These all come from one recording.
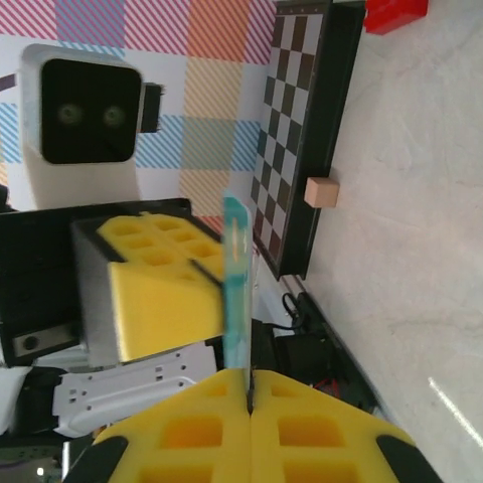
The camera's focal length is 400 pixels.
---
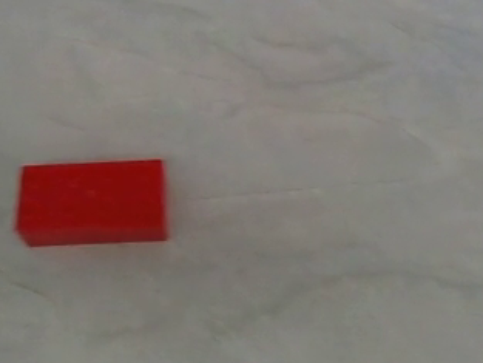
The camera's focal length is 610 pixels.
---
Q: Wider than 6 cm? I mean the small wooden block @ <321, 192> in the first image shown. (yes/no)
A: no
